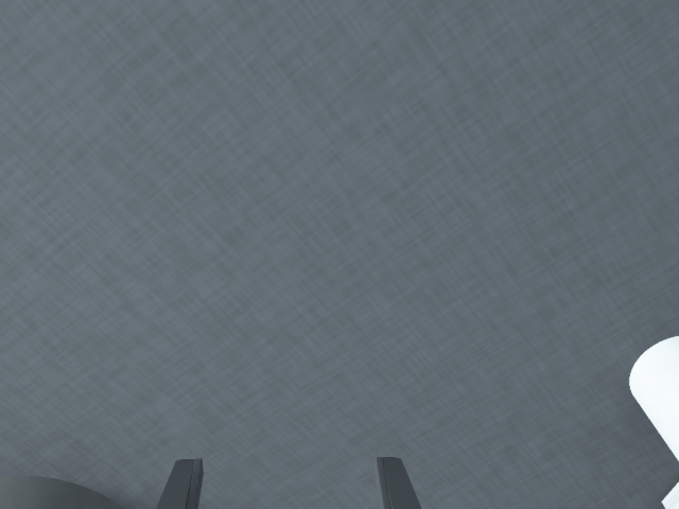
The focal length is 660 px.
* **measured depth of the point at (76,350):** 8.5 in
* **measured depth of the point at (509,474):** 9.9 in
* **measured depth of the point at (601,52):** 7.1 in
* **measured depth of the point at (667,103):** 7.4 in
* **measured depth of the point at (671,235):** 8.2 in
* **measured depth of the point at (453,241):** 8.1 in
